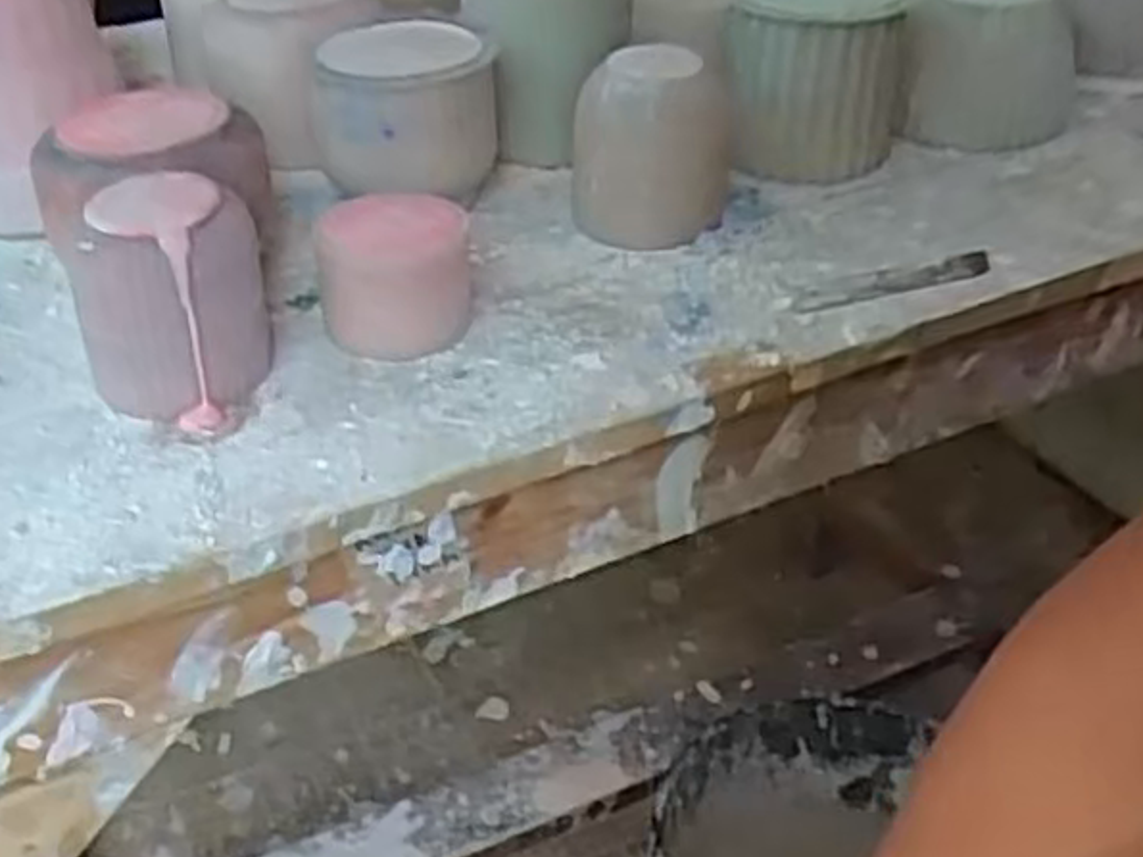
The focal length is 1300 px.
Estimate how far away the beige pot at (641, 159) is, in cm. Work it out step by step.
Edge pixels: (651, 43), (651, 251)
Actual size ≈ 10.0 cm
Size in pixels = 251 - 43 = 208 px
Depth = focal length · actual size / size in pixels = 1300 · 10.0 / 208 = 62.5 cm
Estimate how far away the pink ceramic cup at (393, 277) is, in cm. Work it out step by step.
Edge pixels: (393, 193), (393, 361)
Actual size ≈ 7.3 cm
Size in pixels = 361 - 193 = 168 px
Depth = focal length · actual size / size in pixels = 1300 · 7.3 / 168 = 56.5 cm
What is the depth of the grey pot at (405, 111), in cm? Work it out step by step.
Edge pixels: (406, 18), (405, 192)
Actual size ≈ 8.8 cm
Size in pixels = √((406 - 405)² + (192 - 18)²) = 174 px
Depth = focal length · actual size / size in pixels = 1300 · 8.8 / 174 = 65.7 cm
